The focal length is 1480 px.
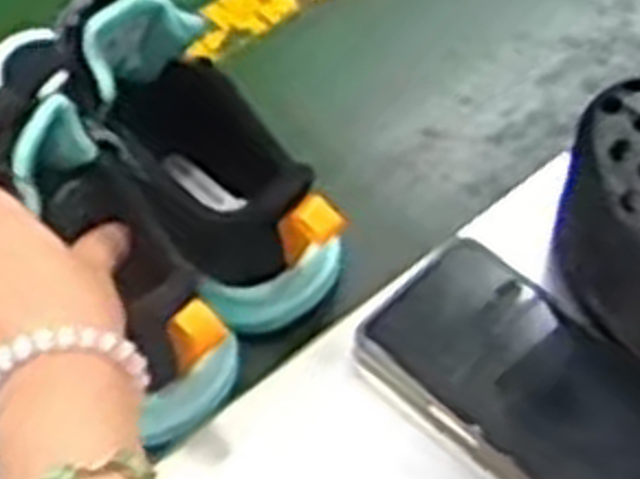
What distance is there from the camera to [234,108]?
0.635m

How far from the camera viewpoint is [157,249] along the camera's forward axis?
617 millimetres

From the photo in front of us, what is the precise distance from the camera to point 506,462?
58.9 cm

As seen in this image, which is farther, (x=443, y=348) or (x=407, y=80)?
(x=407, y=80)

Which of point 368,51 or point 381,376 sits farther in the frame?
point 368,51

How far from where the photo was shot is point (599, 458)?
0.587m

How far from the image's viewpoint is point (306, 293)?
630 mm

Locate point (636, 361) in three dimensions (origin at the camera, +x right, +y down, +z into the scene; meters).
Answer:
(0.133, 0.051, 0.614)

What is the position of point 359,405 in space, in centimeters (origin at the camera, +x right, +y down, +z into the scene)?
(1.7, 7.0, 62.2)

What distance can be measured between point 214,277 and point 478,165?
0.515 feet

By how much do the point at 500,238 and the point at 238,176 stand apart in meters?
0.120

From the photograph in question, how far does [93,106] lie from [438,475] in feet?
0.674

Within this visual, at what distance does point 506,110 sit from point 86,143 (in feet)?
0.753

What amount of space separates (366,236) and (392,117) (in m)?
0.060

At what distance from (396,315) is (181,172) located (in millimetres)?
128

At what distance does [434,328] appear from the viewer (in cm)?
60.9

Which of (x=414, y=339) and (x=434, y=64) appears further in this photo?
(x=434, y=64)

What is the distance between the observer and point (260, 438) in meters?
0.633

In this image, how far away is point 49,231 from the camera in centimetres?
56.2

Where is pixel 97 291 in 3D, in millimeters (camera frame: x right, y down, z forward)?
(-84, 20, 559)

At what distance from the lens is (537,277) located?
646mm
